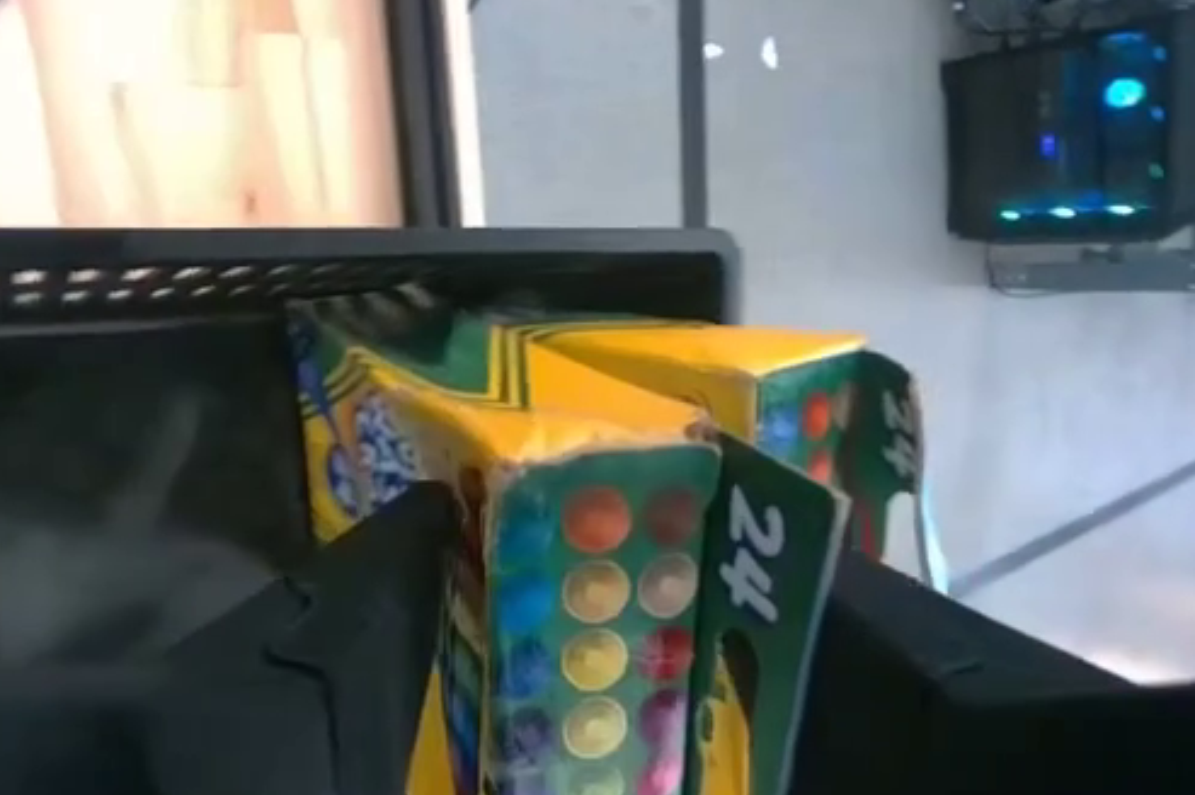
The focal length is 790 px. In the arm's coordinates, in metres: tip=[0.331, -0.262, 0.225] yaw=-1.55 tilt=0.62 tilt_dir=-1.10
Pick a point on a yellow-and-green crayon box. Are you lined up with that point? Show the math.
Yellow-and-green crayon box: at (592, 570)
Spot straight below the gripper: (214, 371)
Offset right in the image ≈ -0.016 m, ignoring height (the point only appears right of the landing spot because of the viewpoint)
Offset up in the image ≈ 0.000 m
Image right, in the arm's axes = (cos(yaw), sin(yaw)) = (cos(-1.55), sin(-1.55)) = (0.021, -1.000)
Image up, in the arm's axes = (-sin(yaw), cos(yaw)) = (1.000, 0.021)
Move = offset right * image right + offset up * image up = -0.016 * (0.021, -1.000) + 0.000 * (1.000, 0.021) = (0.000, 0.016) m
New position = tip + move = (0.331, -0.262) + (0.000, 0.016) = (0.331, -0.246) m
Distance to move = sqrt(0.000^2 + 0.016^2) = 0.016 m
Lined up (within 0.02 m)? 0.016 < 0.02, so yes
